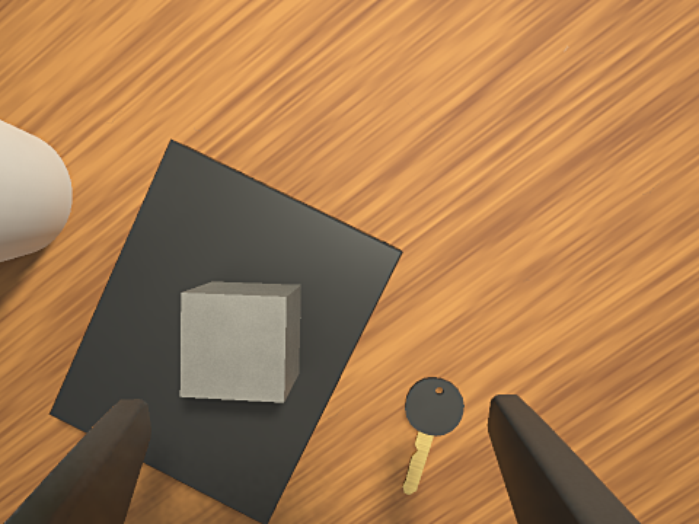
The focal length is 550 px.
camera-nearest of the box near (223,243) and the cube near (239,341):
the cube
camera-nearest of the spot at pixel (187,160) and the spot at pixel (37,398):
the spot at pixel (187,160)
depth of the key near (430,421):
0.268 meters
